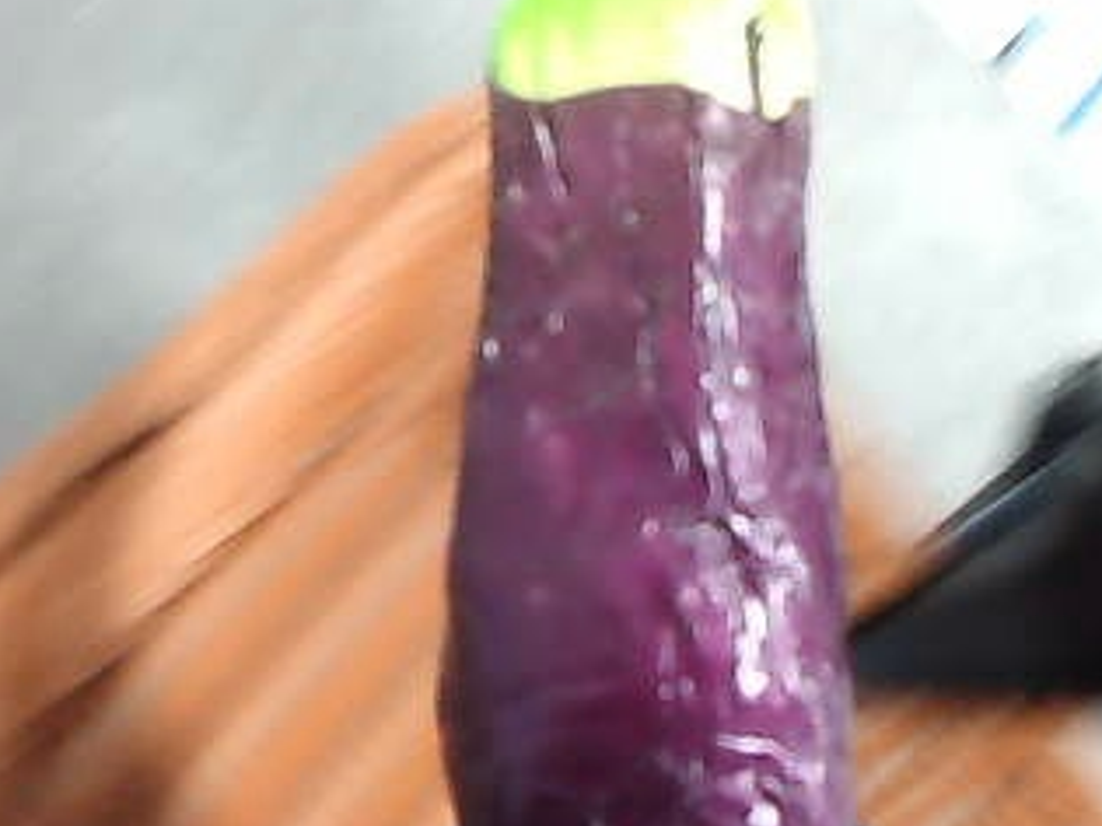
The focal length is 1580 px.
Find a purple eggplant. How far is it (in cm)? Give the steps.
Position in the image: (648, 670)
Edges: (448, 585), (836, 555)
Size in the image = √((836 − 448)² + (585 − 555)²) = 389 px
Actual size ≈ 2.8 cm
Depth = focal length × actual size ÷ size in the image = 1580 × 2.8 ÷ 389 = 11.4 cm
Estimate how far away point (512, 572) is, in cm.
11.0
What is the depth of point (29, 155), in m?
0.586
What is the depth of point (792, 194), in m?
0.116
